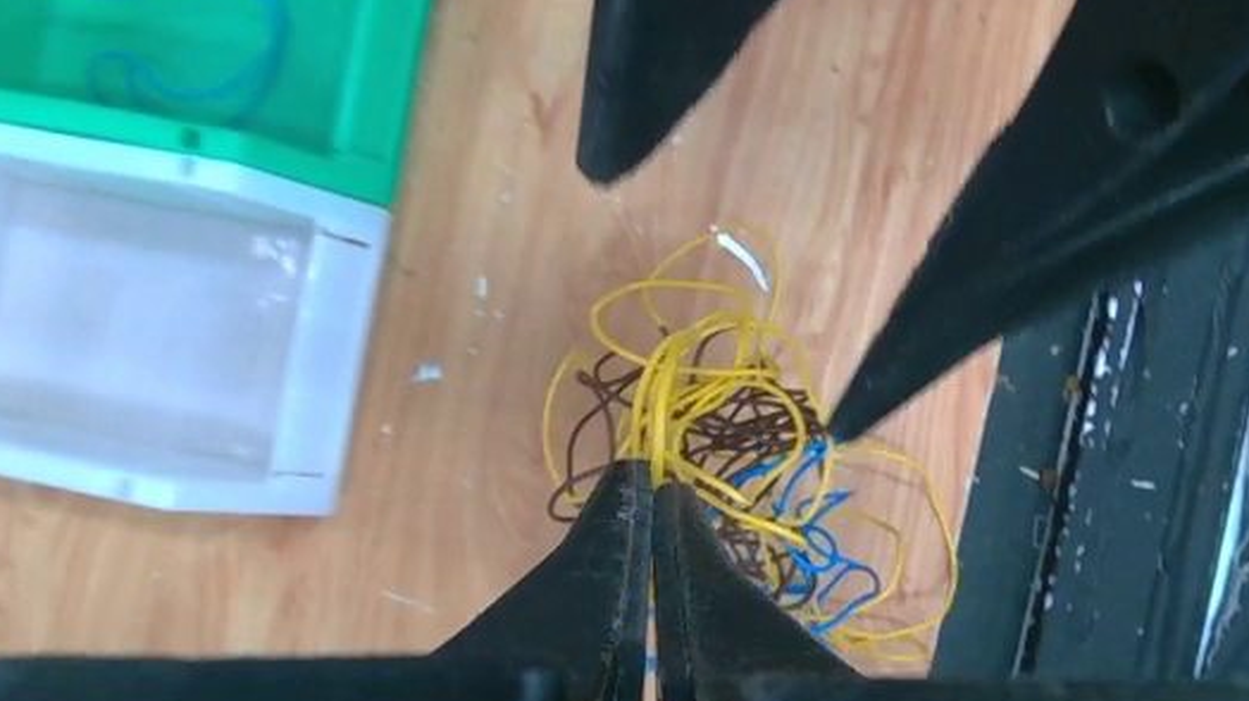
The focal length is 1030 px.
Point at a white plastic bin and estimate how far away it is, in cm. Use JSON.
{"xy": [87, 325], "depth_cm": 43.0}
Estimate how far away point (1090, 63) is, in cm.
11.2
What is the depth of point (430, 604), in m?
0.42
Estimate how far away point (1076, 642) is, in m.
0.41
